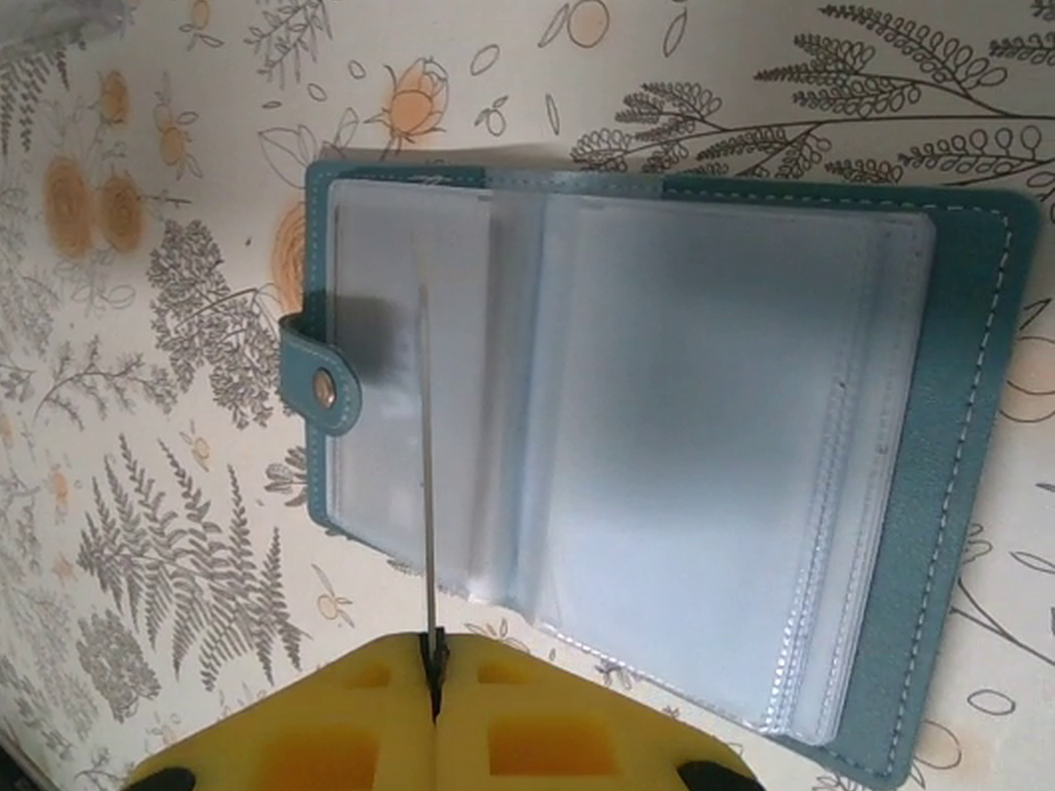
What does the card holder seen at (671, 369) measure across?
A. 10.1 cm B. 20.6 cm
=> A
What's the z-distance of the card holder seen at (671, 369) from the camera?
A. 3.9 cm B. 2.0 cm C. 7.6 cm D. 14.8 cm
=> D
